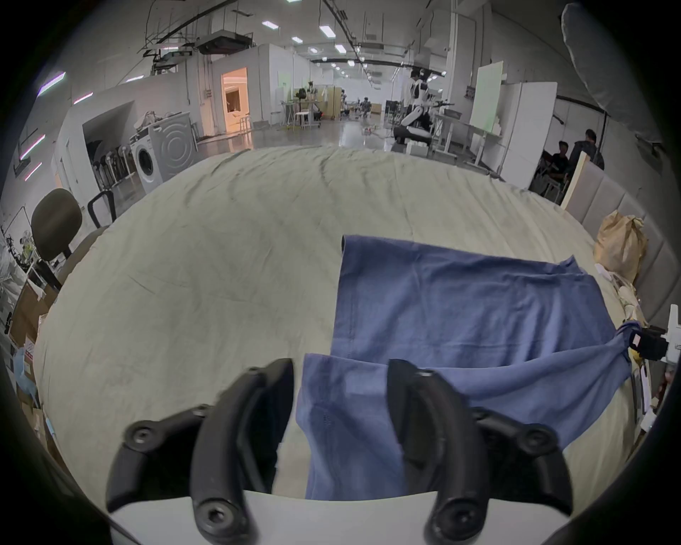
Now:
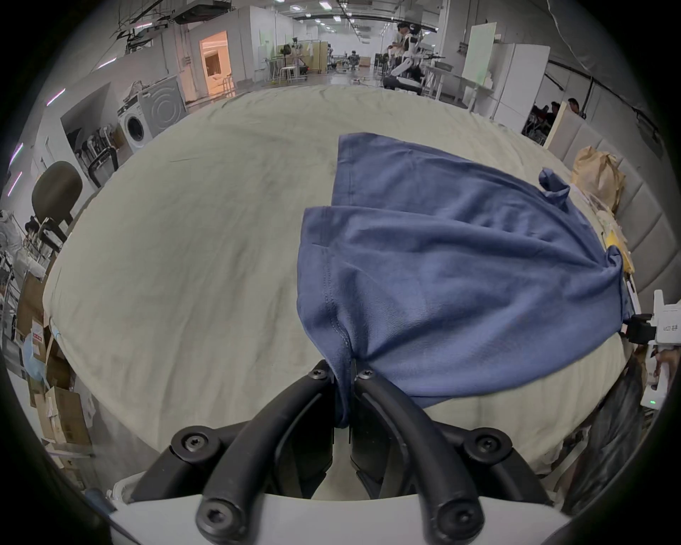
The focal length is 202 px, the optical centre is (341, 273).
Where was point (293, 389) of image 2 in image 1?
on the gripper
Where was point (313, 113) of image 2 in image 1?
[300, 221]
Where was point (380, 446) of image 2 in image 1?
on the gripper
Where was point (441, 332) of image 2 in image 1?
out of view
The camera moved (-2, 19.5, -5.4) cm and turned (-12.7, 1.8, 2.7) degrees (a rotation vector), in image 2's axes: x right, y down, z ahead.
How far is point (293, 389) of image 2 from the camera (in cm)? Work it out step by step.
In image 1: it moves with the camera, so can't triangulate
Estimated depth ≈ 7.5 cm
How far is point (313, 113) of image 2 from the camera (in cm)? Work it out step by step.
In image 1: (300, 221)
Lens distortion: too large to triangulate
Estimated depth ≈ 34.4 cm
